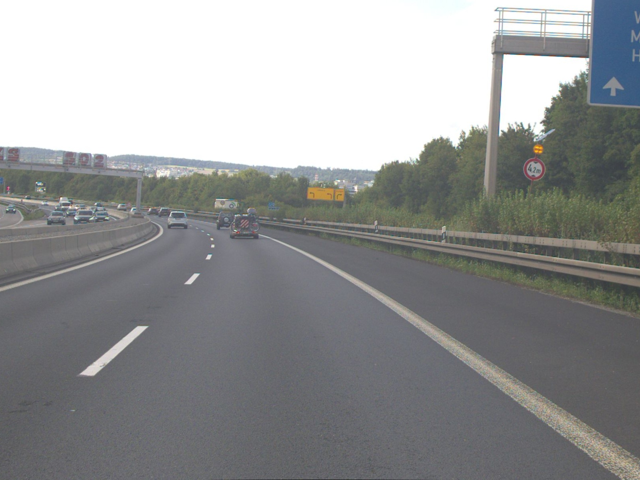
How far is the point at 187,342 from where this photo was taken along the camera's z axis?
646 inches

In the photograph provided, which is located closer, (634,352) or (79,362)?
(79,362)

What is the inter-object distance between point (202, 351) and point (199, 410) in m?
4.50

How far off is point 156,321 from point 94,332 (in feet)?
6.05

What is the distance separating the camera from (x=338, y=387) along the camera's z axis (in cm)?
1235

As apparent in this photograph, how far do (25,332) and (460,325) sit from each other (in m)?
6.04

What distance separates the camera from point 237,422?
10.3 meters

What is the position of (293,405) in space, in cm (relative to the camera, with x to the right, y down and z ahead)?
(-21, 132, 1100)

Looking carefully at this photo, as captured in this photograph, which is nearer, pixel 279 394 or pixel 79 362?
pixel 279 394

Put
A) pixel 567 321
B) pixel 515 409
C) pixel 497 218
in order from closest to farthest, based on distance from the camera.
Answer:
pixel 515 409
pixel 567 321
pixel 497 218

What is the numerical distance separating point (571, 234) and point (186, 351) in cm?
1898

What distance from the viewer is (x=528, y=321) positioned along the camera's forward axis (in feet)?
66.3

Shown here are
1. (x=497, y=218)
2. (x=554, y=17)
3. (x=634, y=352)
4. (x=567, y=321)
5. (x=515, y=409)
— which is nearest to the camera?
(x=515, y=409)

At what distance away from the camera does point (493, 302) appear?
989 inches

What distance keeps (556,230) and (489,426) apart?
22915 millimetres

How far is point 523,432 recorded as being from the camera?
9.84 m

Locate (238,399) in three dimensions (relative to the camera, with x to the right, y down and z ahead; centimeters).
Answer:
(-68, 133, 1147)

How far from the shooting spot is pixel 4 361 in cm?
1435

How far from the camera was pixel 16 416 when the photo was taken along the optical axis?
10367 mm

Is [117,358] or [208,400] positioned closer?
[208,400]

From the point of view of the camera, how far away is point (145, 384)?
12.5 m

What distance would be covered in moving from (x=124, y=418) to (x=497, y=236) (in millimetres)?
30029

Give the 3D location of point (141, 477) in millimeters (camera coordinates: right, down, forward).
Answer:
(-1057, 1394, 8108)
